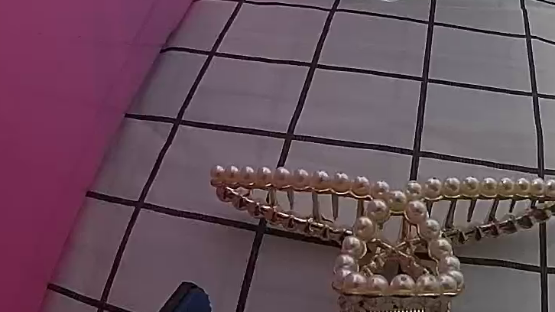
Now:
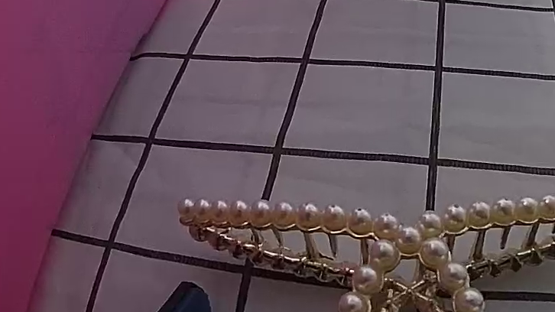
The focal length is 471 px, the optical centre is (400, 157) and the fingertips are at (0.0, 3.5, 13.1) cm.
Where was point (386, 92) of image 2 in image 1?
[379, 95]
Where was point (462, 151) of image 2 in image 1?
[440, 147]
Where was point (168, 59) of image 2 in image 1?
[194, 54]
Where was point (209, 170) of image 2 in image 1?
[229, 149]
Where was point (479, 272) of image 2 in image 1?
[449, 238]
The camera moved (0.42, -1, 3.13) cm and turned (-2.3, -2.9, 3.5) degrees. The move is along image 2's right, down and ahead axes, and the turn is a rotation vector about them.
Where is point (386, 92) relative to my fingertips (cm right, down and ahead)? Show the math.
In image 1: (379, 95)
Lens distortion: too large to triangulate
Depth ≈ 15.4 cm
Right of the camera = (x − centre x) × depth ÷ focal length = (386 − 400) × 15.4 ÷ 471 = -0.5 cm
Down from the camera = (y − centre y) × depth ÷ focal length = (92 − 157) × 15.4 ÷ 471 = -2.1 cm
From the fingertips = (right, down, depth) − fingertips = (-0.5, -2.1, 15.4) − (0.0, 3.5, 13.1) = (-0.5, -5.6, 2.3) cm
Is that point where the fingertips would close? no
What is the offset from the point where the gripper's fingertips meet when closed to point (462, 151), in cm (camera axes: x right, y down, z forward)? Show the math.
In image 1: (440, 147)
Lens distortion: small
Without the rotation = (440, 147) rotated by (2.3, 2.9, -3.5) degrees = (463, 125)
Disparity in y = 125 − 151 = -26 px
Pixels from centre = 125 − 157 = -32 px
Depth = (focal length × move down − pixels from centre × move ahead) ÷ disparity = (471 × (-1) − (-32) × 3.13) ÷ (-26) = (-471 − (-100.16)) ÷ (-26) = -370.84 ÷ (-26) = 14.3 cm
Right of the camera = (x − centre x) × depth ÷ focal length = (462 − 400) × 14.3 ÷ 471 = 1.9 cm
Down from the camera = (y − centre y) × depth ÷ focal length = (151 − 157) × 14.3 ÷ 471 = -0.2 cm
From the fingertips = (right, down, depth) − fingertips = (1.9, -0.2, 14.3) − (0.0, 3.5, 13.1) = (1.9, -3.7, 1.2) cm
Is that point where the fingertips would close? no
